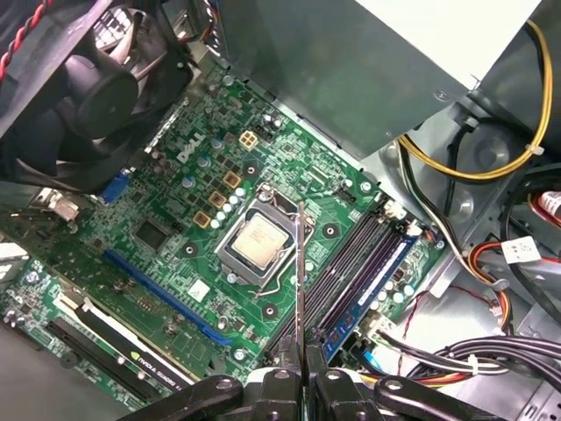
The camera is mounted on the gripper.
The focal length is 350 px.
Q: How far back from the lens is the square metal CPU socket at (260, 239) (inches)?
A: 10.1 inches.
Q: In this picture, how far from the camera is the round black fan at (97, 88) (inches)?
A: 5.8 inches.
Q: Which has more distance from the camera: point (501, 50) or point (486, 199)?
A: Point (486, 199).
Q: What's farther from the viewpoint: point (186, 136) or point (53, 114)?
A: Point (186, 136).
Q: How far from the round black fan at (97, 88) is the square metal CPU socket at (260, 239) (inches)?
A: 5.7 inches.
